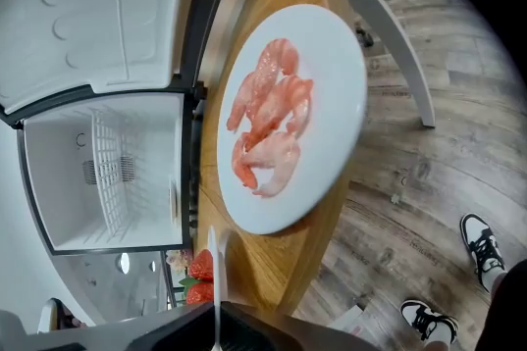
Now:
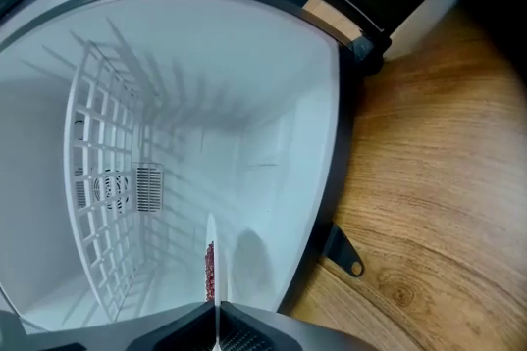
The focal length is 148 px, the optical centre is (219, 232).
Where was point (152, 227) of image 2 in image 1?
[131, 190]
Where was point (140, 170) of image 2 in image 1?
[121, 158]
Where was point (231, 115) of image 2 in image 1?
[166, 122]
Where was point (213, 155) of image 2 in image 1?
[159, 146]
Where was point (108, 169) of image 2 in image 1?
[103, 160]
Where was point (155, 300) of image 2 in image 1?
[134, 226]
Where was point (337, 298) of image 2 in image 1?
[200, 198]
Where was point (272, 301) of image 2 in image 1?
[178, 205]
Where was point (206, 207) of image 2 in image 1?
[159, 175]
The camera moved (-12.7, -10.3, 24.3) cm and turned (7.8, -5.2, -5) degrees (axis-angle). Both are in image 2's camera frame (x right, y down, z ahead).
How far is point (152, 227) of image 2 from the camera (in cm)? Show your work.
Match in image 1: (131, 190)
Lens distortion: too large to triangulate
Estimated depth ~ 30.9 cm
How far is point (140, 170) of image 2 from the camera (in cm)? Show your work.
Match in image 1: (121, 158)
Lens distortion: too large to triangulate
Estimated depth ~ 25.9 cm
